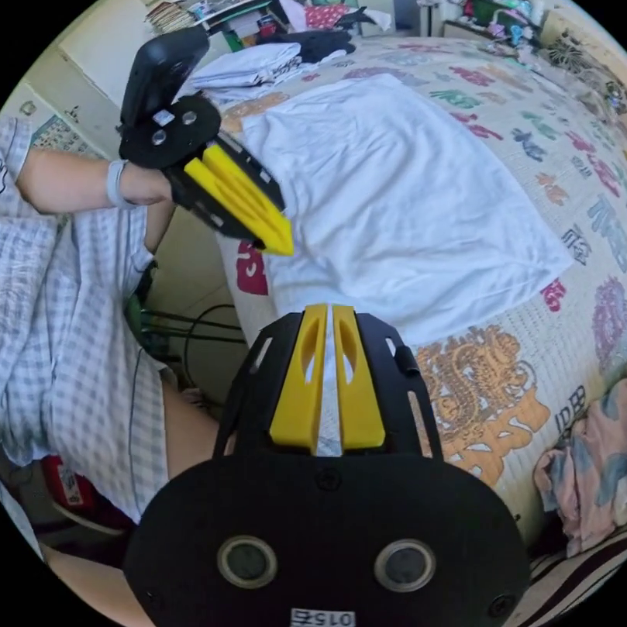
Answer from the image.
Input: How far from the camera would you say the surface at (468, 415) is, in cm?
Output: 16.2 cm
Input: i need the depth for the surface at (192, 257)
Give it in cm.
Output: 89.7 cm
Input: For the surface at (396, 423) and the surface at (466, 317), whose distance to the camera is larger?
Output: the surface at (466, 317)
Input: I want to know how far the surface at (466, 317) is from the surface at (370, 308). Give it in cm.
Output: 9.7 cm
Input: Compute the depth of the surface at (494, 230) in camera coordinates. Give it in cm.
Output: 18.4 cm
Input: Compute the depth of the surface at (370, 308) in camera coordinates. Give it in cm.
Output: 20.7 cm
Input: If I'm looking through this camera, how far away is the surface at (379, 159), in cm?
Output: 23.5 cm
